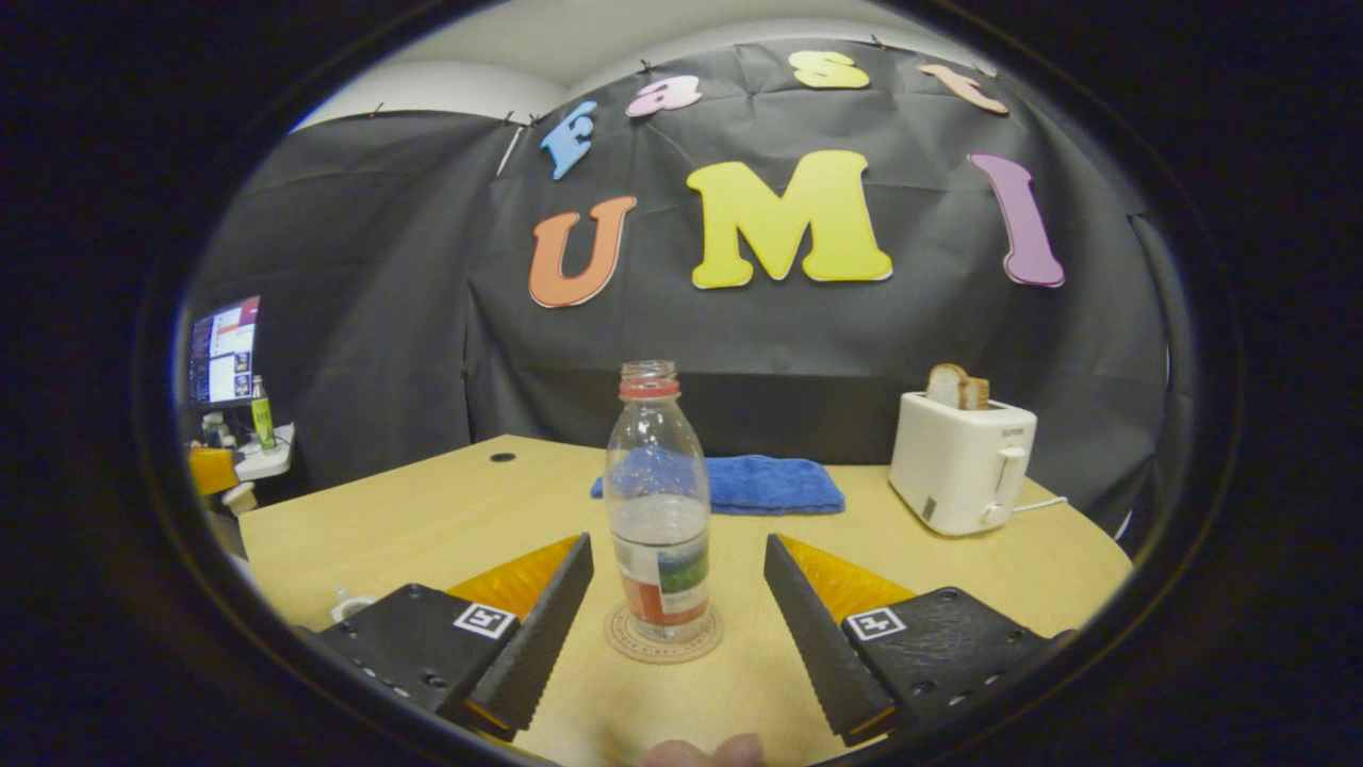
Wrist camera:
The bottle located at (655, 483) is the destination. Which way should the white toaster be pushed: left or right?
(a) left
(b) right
(a)
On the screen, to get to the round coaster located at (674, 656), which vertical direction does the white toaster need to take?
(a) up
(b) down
(b)
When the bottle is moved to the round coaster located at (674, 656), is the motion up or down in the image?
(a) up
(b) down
(b)
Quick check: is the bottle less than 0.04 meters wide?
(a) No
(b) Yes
(a)
